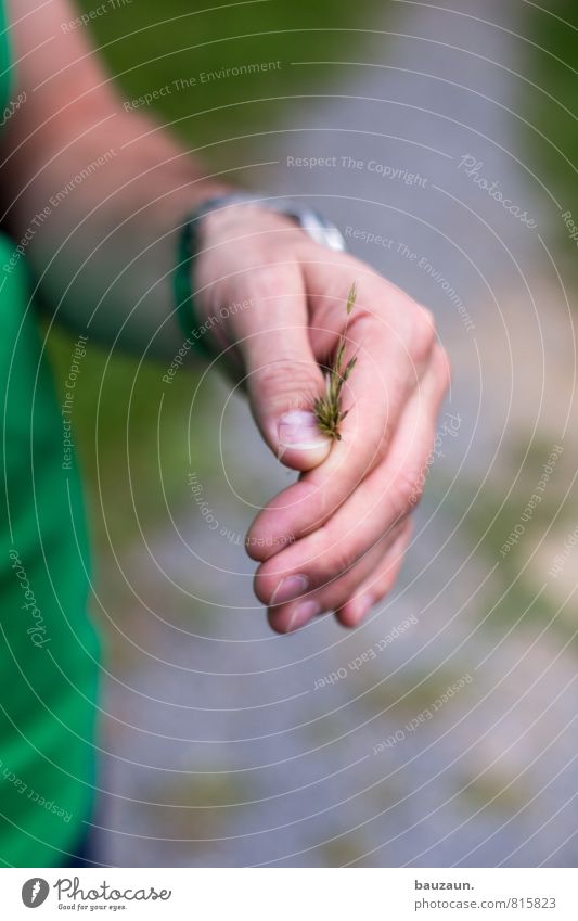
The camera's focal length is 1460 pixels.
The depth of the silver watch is 54.7cm.
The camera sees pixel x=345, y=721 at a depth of 64.6cm.
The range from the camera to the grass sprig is 48.8cm.
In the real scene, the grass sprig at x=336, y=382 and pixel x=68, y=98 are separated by 14.5cm, point to point.
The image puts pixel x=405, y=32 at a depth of 64.1cm.
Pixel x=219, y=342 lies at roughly 52.6cm from the camera.
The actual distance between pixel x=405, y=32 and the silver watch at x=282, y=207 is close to 14.3cm.
